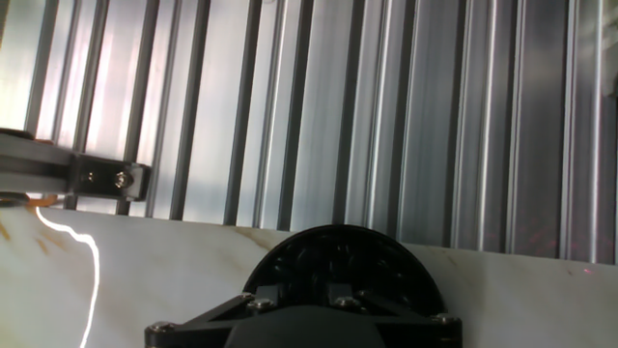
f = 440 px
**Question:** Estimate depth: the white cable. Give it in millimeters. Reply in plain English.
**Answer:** Around 318 millimetres.

